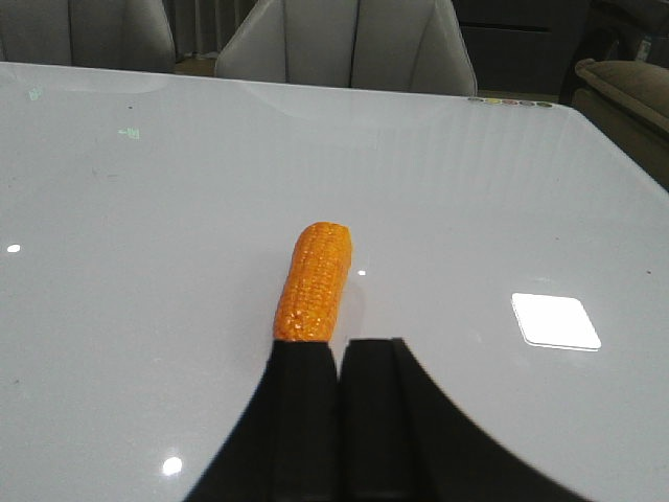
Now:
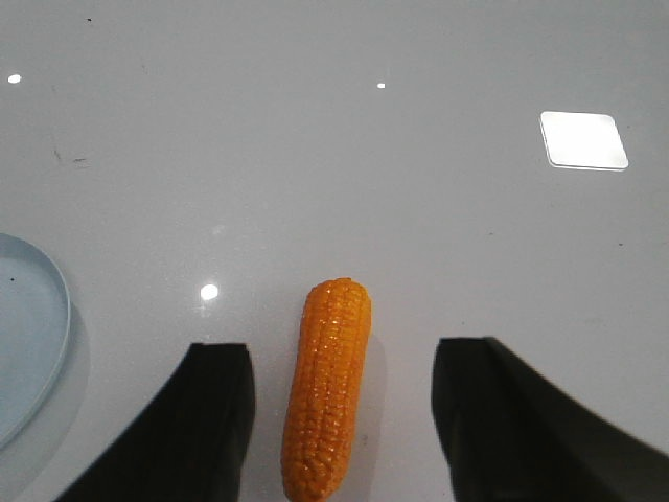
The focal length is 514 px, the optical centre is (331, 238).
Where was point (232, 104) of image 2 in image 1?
[241, 153]
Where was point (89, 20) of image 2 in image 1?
[130, 107]
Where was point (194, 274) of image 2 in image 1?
[202, 239]
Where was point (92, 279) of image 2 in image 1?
[114, 238]
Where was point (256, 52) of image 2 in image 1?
[262, 129]
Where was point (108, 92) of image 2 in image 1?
[140, 143]
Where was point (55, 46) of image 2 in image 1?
[101, 118]
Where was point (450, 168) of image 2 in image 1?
[416, 193]
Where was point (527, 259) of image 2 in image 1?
[482, 243]
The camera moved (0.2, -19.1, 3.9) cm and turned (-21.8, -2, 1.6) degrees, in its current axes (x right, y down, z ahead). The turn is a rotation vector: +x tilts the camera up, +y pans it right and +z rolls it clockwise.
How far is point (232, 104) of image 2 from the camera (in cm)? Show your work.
In image 1: (241, 153)
Lens distortion: small
Without the rotation = (241, 153) rotated by (21.8, 2, -1.6) degrees = (242, -69)
Disparity in y = -69 - 104 = -173 px
Pixels from centre = -69 - 238 = -307 px
Depth = (focal length × move down - pixels from centre × move ahead) / disparity = (514 × (-19.1) - (-307) × 3.9) / (-173) = (-9817.4 - (-1197.3)) / (-173) = -8620.1 / (-173) = 49.8 cm
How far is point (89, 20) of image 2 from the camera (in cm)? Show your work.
In image 1: (130, 107)
Lens distortion: small
Without the rotation = (130, 107) rotated by (21.8, 2, -1.6) degrees = (107, -125)
Disparity in y = -125 - 20 = -145 px
Pixels from centre = -125 - 238 = -363 px
Depth = (focal length × move down - pixels from centre × move ahead) / disparity = (514 × (-19.1) - (-363) × 3.9) / (-145) = (-9817.4 - (-1415.7)) / (-145) = -8401.7 / (-145) = 57.9 cm
